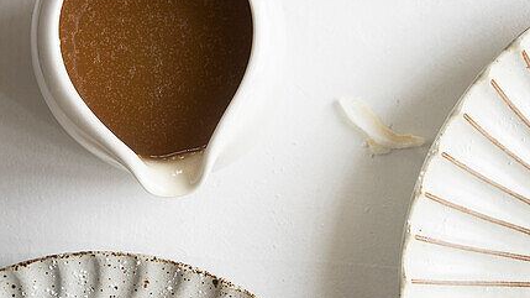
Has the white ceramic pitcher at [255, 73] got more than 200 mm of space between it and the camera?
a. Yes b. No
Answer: a
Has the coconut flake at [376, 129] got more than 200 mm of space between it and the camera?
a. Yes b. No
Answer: a
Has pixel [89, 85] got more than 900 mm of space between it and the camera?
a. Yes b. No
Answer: b
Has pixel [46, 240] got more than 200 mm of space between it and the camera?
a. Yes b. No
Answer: a
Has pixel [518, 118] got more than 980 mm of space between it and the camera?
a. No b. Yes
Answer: a
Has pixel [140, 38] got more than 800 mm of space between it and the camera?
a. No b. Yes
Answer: a
